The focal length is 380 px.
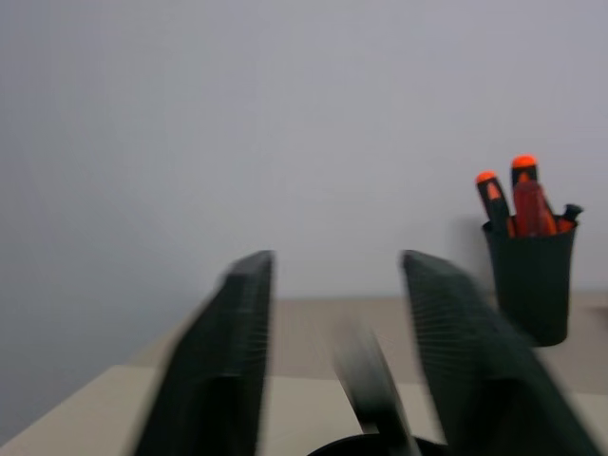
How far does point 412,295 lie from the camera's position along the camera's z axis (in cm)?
9.7

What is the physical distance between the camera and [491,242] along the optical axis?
1.250ft

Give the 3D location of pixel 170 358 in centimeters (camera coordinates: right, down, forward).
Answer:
(-2.4, 2.3, 6.8)

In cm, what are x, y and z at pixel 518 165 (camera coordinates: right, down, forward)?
(21.4, -6.5, 37.4)

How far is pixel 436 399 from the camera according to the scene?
0.08 m

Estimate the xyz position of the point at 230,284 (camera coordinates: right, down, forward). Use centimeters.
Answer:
(-1.5, 1.1, 7.7)

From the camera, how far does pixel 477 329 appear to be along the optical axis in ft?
0.21

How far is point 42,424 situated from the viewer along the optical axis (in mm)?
394

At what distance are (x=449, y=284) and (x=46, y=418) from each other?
1.605 ft

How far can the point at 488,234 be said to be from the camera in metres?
0.38

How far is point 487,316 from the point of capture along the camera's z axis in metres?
0.07

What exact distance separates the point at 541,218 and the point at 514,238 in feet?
0.10

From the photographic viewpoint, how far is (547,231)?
356 mm

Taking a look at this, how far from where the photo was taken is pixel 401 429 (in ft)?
0.48

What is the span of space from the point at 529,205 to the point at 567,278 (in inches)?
3.49

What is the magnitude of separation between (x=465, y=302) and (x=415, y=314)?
0.03 m
